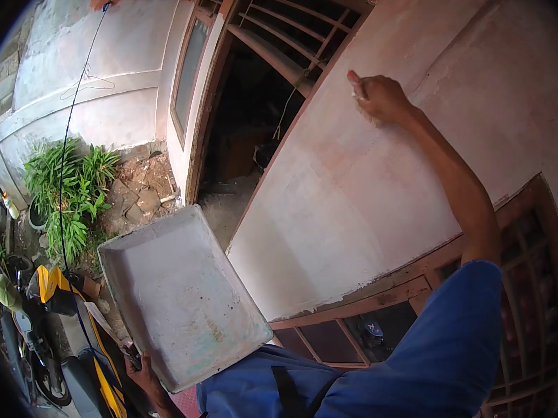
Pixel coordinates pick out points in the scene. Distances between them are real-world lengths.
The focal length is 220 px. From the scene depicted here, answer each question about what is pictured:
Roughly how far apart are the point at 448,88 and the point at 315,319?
0.919 metres

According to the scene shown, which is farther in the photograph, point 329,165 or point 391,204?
point 329,165

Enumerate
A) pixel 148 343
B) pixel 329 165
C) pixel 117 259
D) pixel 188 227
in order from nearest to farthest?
pixel 148 343, pixel 117 259, pixel 188 227, pixel 329 165

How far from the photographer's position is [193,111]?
1.282 meters

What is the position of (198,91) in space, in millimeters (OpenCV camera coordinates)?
(-528, -746, 1164)

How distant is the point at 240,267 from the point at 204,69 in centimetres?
122.1

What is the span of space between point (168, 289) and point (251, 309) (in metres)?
0.193

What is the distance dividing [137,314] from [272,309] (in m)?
0.885

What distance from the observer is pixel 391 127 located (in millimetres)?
396

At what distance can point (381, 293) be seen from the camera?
0.533 m

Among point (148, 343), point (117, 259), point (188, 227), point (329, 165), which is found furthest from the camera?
point (329, 165)

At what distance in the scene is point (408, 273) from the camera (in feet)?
1.490

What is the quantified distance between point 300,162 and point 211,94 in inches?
34.14

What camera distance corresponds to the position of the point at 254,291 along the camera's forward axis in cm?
121.8

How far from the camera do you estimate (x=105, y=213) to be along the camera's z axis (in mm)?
1687

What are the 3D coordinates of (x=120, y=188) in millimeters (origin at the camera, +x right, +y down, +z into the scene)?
(-1729, -224, 1873)

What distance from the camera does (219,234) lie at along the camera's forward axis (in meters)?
2.370

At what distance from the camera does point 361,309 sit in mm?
611

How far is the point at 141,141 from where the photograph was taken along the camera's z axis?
199.2 centimetres

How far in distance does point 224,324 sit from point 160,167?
7.734 feet

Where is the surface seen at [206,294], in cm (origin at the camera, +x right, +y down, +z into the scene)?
(-16.3, 18.9, 43.3)
